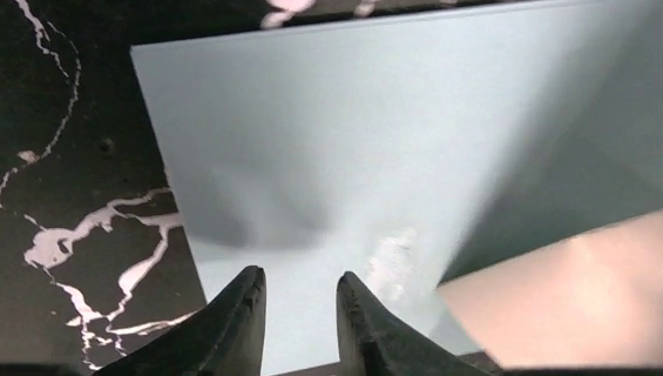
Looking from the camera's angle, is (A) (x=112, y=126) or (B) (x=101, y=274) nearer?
(A) (x=112, y=126)

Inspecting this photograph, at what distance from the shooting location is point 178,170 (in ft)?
0.396

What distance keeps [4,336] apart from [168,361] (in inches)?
4.97

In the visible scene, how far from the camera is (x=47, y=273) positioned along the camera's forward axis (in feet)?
0.465

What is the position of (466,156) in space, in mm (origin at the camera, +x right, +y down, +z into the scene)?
(38, -9, 147)

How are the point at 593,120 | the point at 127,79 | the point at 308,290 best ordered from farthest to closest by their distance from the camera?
the point at 308,290 → the point at 593,120 → the point at 127,79

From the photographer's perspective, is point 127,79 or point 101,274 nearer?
point 127,79

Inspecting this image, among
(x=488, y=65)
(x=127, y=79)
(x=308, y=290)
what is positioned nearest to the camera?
(x=127, y=79)

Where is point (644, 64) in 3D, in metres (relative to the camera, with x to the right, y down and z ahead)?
(0.079, -0.031, 0.133)

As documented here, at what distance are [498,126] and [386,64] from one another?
44 millimetres

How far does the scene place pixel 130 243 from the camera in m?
0.140

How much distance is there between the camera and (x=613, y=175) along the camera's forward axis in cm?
18.0

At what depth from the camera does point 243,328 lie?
0.113 metres

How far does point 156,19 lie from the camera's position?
0.088 meters

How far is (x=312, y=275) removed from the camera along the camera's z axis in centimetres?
18.5

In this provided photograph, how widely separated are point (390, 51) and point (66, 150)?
0.072m

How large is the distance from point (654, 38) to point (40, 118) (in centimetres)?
14.0

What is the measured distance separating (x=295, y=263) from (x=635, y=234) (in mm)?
101

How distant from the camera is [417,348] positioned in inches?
3.44

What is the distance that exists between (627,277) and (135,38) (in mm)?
140

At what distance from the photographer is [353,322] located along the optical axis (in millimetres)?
110

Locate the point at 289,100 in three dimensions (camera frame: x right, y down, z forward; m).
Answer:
(-0.009, -0.019, 0.111)

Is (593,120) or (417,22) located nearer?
(417,22)
